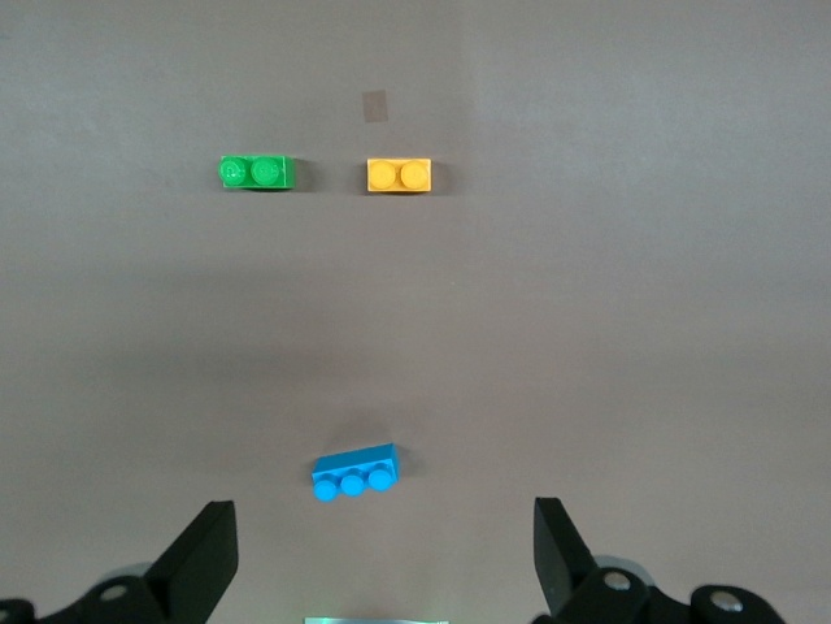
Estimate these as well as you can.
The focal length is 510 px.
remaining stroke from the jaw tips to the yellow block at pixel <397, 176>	347mm
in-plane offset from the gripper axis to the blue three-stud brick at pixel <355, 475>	63mm left; 148mm down
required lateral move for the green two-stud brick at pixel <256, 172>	left
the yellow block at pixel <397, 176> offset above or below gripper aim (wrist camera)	172mm up
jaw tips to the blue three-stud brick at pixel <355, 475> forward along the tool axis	387mm
